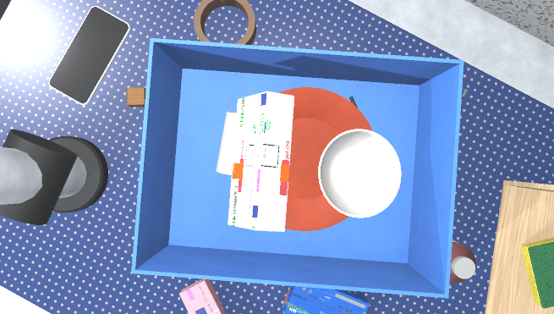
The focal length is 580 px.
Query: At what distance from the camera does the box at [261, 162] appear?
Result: around 28.6 in
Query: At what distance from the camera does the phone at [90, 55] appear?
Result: around 37.6 in
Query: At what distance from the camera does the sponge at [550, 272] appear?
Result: around 36.0 in
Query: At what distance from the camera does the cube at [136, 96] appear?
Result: around 36.7 in
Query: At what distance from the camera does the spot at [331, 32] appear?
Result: around 37.8 in
